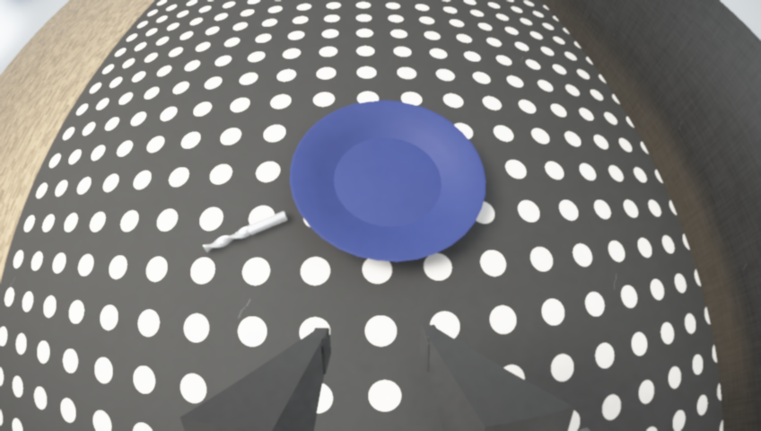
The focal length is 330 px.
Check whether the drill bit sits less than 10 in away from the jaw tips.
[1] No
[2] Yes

2

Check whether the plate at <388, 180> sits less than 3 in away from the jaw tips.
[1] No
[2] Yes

1

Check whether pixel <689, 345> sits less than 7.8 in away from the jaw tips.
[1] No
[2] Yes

1

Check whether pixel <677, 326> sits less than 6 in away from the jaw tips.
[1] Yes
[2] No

2

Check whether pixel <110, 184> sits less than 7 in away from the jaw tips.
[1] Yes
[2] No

2

